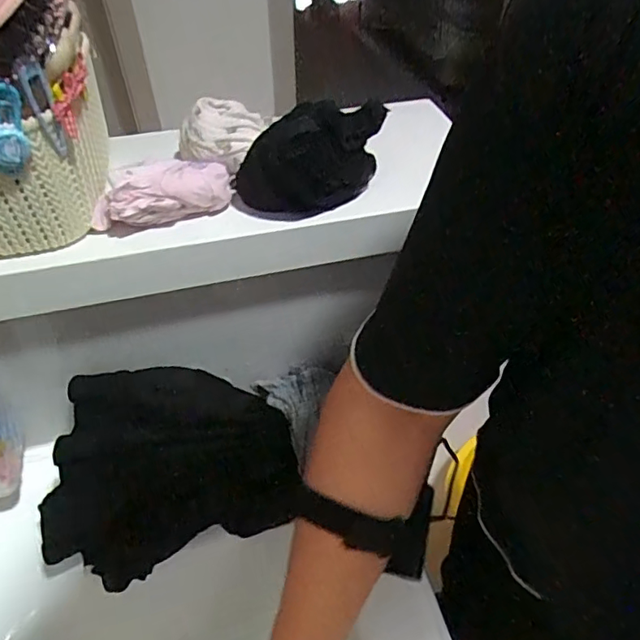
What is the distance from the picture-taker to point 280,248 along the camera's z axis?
1.386ft

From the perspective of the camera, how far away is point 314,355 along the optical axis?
1.834 ft

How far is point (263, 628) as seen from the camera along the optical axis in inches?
19.93

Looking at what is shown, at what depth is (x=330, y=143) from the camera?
0.418 metres

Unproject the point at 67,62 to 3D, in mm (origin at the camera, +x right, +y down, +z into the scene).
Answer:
(-164, -167, 340)

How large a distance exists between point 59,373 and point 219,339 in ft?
0.487

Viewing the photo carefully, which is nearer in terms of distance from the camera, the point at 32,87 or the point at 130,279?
the point at 32,87

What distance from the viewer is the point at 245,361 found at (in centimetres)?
53.7

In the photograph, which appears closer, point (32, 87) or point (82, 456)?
point (32, 87)

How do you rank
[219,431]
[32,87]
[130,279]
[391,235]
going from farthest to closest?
[219,431] → [391,235] → [130,279] → [32,87]

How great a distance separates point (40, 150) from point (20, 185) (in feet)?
0.092

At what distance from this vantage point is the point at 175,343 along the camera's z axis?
491 millimetres

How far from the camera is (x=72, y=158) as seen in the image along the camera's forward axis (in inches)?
14.02

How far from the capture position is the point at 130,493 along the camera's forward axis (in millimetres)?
465

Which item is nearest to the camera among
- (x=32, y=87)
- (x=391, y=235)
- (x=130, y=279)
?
(x=32, y=87)

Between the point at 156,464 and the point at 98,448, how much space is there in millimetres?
52

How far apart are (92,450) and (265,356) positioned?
181 millimetres

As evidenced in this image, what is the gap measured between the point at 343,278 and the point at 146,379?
0.663ft

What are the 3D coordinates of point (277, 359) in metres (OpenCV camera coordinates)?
(-0.045, 0.041, 0.550)

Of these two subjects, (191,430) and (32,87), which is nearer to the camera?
(32,87)

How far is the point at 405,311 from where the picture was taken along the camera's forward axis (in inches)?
14.43

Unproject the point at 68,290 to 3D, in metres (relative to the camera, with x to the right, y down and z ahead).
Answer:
(-0.192, -0.023, 0.399)

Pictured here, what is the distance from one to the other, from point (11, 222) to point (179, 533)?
0.297 meters
